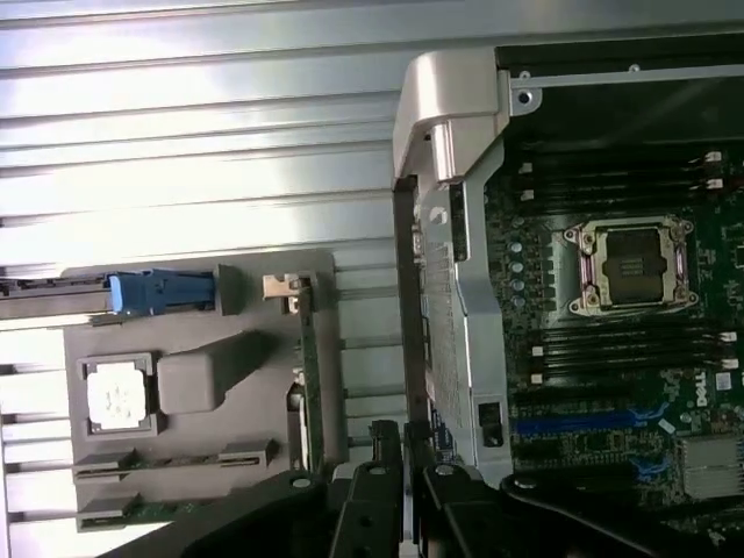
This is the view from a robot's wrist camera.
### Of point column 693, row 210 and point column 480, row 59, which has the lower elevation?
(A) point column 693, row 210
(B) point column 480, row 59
A

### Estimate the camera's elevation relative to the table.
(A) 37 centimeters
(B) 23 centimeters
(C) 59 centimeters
A

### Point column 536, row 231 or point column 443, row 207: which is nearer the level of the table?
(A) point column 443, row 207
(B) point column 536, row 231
B

